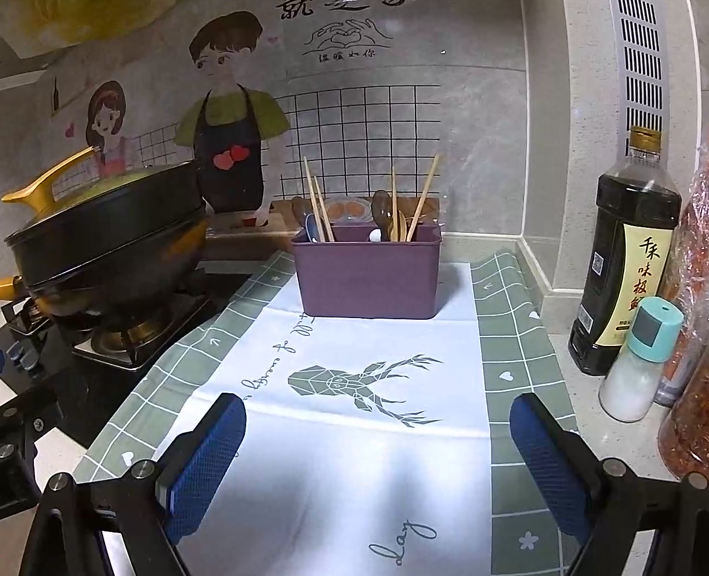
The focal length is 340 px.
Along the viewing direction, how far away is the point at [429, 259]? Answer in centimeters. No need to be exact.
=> Maybe 41 cm.
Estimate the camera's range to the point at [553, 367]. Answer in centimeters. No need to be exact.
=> Estimated at 31 cm.
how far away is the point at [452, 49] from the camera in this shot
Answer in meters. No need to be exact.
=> 0.43 m, roughly.
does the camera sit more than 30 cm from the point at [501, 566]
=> No.
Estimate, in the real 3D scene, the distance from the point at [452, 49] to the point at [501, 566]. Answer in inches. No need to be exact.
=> Roughly 25 in.
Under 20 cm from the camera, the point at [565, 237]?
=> No.
